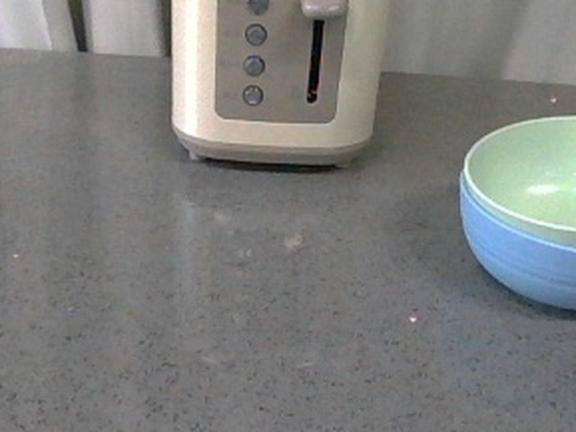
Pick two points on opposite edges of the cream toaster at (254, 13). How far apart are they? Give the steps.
Real size: about 14.4 cm
Opposite edges: (172, 11), (388, 18)
Size in the image = sqrt((388 - 172)^2 + (18 - 11)^2) = 216 px
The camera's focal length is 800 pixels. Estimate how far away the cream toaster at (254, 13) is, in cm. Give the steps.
Distance = focal length * real size / size in the image = 800 * 14.4 / 216 = 53.3 cm
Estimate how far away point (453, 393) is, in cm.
38.6
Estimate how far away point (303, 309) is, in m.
0.442
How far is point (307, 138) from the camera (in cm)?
56.4
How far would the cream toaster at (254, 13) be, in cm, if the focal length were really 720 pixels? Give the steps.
Distance = focal length * real size / size in the image = 720 * 14.4 / 216 = 48.0 cm
